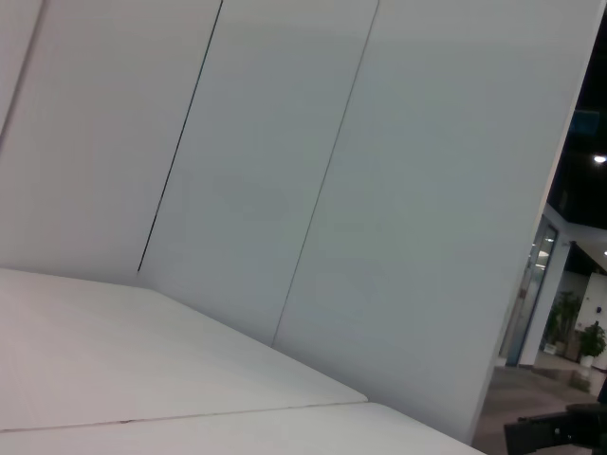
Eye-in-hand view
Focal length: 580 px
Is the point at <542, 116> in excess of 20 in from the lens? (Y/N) Y
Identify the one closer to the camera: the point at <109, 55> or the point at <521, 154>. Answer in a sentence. That would be the point at <521, 154>.
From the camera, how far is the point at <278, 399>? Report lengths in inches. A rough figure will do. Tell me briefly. Roughly 29 in from the viewpoint.
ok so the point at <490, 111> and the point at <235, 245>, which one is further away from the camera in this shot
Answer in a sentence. The point at <235, 245> is farther.
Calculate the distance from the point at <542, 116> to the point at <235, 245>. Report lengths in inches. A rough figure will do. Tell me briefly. Roughly 25 in in a straight line.
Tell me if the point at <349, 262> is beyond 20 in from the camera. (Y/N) Y
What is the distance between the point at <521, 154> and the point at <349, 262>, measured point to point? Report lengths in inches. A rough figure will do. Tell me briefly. Close to 13 in.
